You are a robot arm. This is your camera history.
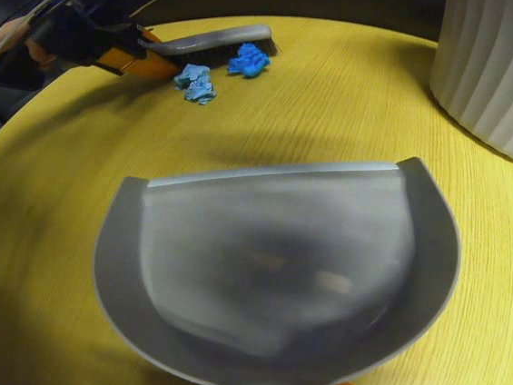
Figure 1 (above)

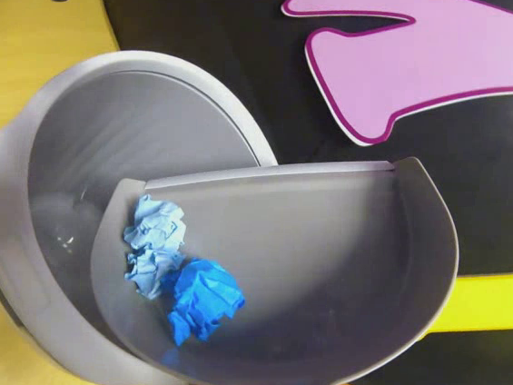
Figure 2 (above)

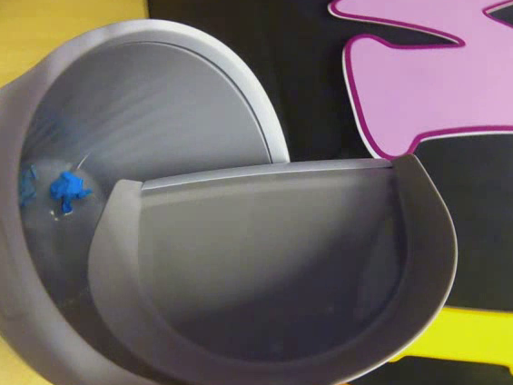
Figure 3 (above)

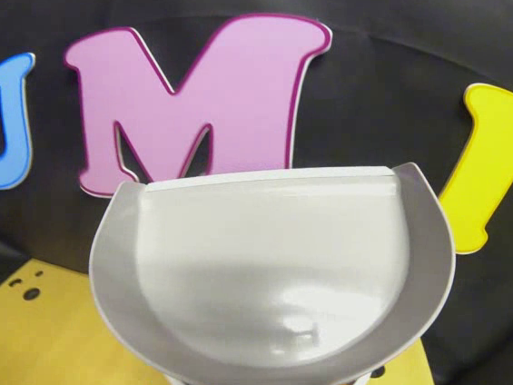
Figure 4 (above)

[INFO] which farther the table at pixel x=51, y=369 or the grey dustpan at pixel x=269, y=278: table
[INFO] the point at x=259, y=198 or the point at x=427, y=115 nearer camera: point at x=259, y=198
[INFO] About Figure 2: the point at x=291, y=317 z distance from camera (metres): 0.141
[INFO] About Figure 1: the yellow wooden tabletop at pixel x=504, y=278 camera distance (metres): 0.124
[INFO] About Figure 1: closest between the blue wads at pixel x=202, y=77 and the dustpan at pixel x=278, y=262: dustpan
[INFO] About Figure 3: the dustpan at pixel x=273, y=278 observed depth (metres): 0.154
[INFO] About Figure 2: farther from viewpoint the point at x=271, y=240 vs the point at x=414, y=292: point at x=271, y=240
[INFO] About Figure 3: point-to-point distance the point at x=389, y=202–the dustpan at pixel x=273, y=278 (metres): 0.089
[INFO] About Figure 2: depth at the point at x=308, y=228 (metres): 0.166
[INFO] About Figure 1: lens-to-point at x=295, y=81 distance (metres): 0.271
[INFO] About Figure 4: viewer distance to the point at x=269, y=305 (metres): 0.145
